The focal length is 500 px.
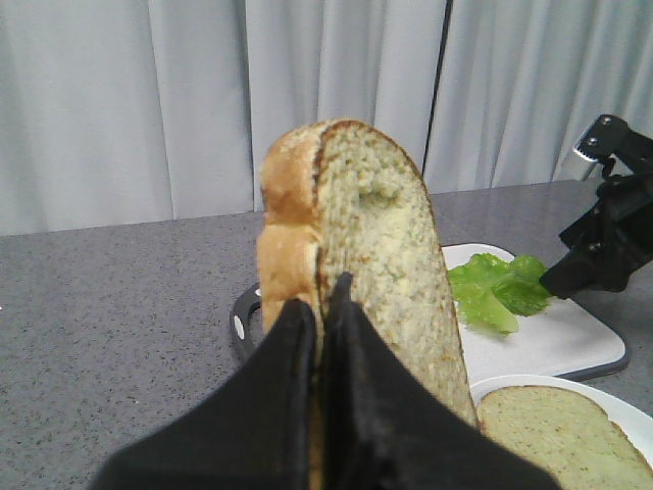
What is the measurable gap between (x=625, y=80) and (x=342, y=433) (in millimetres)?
982

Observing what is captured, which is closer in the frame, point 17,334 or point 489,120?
point 17,334

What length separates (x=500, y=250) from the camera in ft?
2.15

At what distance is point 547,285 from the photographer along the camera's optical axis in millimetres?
489

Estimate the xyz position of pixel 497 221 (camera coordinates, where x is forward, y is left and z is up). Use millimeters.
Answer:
(752, -255, 2)

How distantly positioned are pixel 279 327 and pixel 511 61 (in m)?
0.79

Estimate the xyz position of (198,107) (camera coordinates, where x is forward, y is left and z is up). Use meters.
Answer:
(0.661, 0.170, 0.151)

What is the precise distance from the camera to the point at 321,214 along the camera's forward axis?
13.2 cm

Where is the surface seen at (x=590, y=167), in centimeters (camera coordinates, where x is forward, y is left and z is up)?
(42.3, -22.0, 4.6)

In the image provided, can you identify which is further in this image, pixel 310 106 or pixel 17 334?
pixel 310 106

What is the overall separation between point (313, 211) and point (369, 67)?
0.65 m

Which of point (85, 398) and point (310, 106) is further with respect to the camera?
point (310, 106)

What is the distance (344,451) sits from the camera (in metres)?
0.08

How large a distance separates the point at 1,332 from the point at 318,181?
477 mm

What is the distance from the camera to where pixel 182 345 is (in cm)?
47.0

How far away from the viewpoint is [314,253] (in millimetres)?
126

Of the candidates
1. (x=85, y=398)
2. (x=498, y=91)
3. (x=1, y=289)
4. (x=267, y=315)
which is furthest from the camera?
(x=498, y=91)

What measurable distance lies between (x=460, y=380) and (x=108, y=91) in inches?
23.09

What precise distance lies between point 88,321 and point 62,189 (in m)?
0.24

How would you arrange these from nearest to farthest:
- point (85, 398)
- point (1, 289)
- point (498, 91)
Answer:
point (85, 398) < point (1, 289) < point (498, 91)

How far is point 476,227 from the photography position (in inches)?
28.68

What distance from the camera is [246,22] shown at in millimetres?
631

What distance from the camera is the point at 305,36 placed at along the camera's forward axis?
0.69 metres
